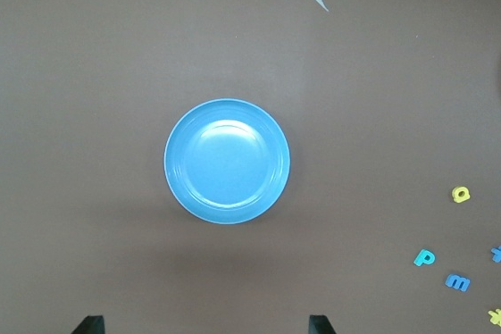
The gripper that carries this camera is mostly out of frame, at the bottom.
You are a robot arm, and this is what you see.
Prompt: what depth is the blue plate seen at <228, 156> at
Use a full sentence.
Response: The distance between the lens and the blue plate seen at <228, 156> is 56.1 centimetres.

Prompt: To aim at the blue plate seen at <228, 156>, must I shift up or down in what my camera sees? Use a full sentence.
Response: In the camera picture, the jaws need to travel toward the blue plate seen at <228, 156> by going up.

